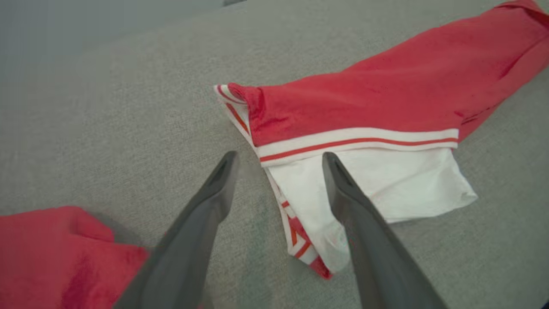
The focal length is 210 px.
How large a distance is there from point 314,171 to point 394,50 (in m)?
0.173

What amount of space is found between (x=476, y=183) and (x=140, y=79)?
350 mm

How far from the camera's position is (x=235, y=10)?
0.981 feet

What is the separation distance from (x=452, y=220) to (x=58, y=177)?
340mm

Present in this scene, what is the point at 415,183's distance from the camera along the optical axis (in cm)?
15.8

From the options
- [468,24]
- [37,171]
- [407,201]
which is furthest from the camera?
[468,24]

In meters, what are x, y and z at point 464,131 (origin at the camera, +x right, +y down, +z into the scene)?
(0.178, -0.015, 0.190)

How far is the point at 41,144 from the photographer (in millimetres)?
198

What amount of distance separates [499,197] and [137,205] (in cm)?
30.8

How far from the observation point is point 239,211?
0.165 metres

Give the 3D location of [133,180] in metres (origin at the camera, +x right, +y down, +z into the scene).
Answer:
(-0.119, 0.028, 0.176)

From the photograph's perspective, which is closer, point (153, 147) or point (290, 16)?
point (153, 147)

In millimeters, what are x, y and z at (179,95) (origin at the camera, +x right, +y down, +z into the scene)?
(-98, -55, 219)

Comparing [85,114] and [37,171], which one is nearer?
[37,171]

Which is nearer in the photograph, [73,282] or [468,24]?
[73,282]

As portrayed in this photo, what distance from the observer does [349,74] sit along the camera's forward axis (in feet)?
0.647

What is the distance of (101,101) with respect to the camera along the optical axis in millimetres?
220

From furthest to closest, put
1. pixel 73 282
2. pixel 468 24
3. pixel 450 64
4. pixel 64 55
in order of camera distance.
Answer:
pixel 64 55 → pixel 468 24 → pixel 450 64 → pixel 73 282

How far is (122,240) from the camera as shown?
0.508 feet

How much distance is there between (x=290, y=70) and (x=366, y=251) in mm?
205

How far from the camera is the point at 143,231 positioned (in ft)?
0.520

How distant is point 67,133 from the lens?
0.203m

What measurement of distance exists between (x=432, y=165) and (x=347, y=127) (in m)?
0.073
